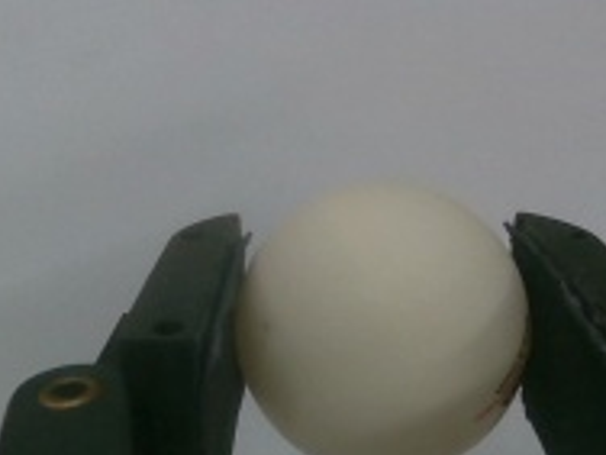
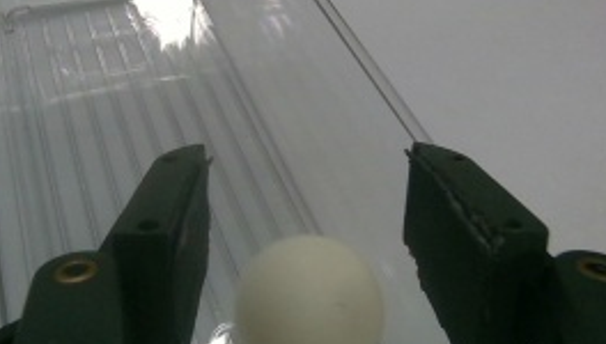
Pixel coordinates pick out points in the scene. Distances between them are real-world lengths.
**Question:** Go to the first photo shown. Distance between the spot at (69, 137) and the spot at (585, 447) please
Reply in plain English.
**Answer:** The distance separating the spot at (69, 137) and the spot at (585, 447) is roughly 18 cm.

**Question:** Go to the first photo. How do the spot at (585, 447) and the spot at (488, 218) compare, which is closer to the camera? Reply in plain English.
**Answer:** Comparing the spot at (585, 447) with the spot at (488, 218), the nearer to the camera is the spot at (585, 447).

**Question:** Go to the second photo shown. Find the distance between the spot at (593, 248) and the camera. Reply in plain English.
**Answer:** The range from the camera to the spot at (593, 248) is 21 cm.

